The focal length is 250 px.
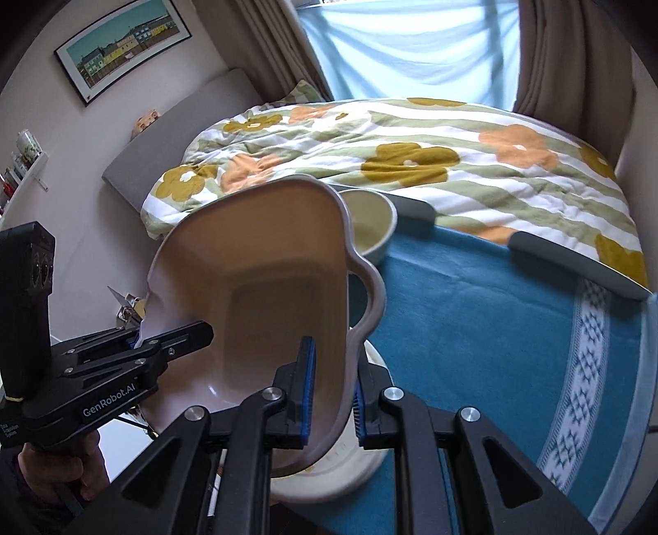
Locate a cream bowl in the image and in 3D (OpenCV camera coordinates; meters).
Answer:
(370,224), at (0.053, -0.055, 0.317)

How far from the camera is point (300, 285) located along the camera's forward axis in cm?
16.6

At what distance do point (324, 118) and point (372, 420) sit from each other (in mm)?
1180

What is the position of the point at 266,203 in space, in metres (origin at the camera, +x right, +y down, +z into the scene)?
(-0.036, -0.038, 0.141)

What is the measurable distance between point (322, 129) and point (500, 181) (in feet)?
2.315

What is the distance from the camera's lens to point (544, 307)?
0.693 ft

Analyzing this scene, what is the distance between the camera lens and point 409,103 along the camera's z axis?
87.0cm

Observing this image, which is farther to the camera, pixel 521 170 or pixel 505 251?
pixel 521 170

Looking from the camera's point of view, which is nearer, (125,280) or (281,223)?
(281,223)

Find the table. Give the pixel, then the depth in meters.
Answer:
[493,321], 0.227 meters

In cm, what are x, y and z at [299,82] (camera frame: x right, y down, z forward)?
(-18.6, -116.9, 127.5)

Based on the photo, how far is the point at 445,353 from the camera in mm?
228

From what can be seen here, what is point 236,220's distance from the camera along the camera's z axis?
0.153 m

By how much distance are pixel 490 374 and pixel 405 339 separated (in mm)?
100

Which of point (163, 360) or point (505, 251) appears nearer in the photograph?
point (163, 360)

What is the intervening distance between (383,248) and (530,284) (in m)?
0.189

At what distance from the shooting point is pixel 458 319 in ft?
0.796

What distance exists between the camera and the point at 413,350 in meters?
0.241

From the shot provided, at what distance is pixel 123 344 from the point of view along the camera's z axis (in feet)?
0.426
